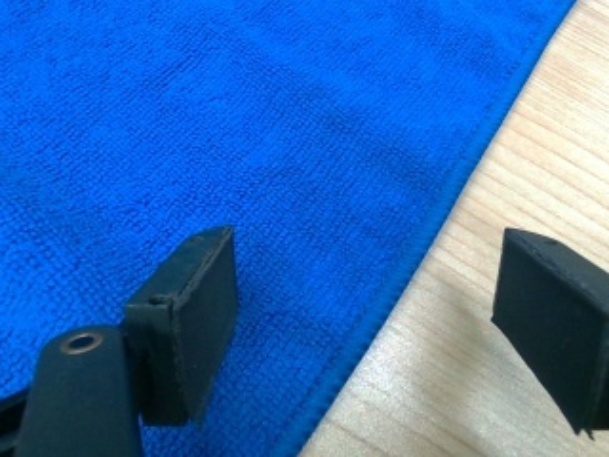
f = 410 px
Operator: depth from camera for the cloth seen at (x=166, y=122)
Robot: Roughly 13.4 centimeters
Operator: depth from camera for the spot at (x=589, y=397)
Robot: Roughly 6.6 centimeters
Operator: depth from camera for the spot at (x=99, y=147)
Robot: Roughly 12.9 centimeters
